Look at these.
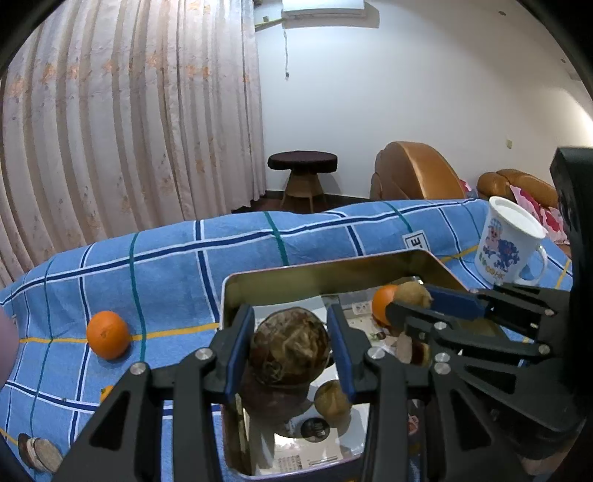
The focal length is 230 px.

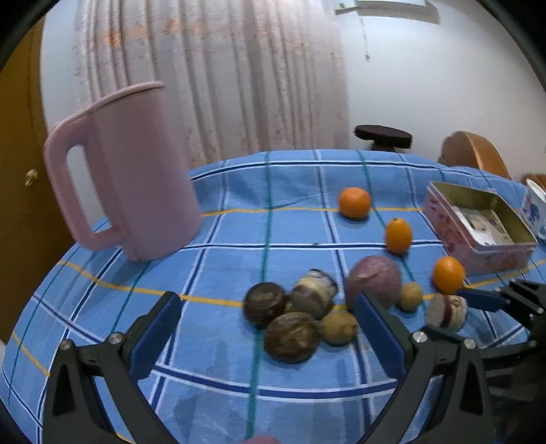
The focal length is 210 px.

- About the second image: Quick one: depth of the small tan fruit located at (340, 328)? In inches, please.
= 5.1
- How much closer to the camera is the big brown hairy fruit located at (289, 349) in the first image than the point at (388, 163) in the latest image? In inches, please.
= 7.7
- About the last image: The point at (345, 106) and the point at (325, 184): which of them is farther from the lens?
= point at (345, 106)
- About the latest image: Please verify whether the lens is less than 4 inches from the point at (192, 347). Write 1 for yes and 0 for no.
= 0
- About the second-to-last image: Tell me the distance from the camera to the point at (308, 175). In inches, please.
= 72.6
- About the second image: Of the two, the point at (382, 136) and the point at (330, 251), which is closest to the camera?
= point at (330, 251)
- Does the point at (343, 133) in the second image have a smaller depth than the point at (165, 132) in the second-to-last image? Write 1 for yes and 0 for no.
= 0
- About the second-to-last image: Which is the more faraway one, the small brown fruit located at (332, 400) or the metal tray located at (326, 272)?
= metal tray
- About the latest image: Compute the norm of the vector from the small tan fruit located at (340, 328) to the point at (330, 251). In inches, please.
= 4.1
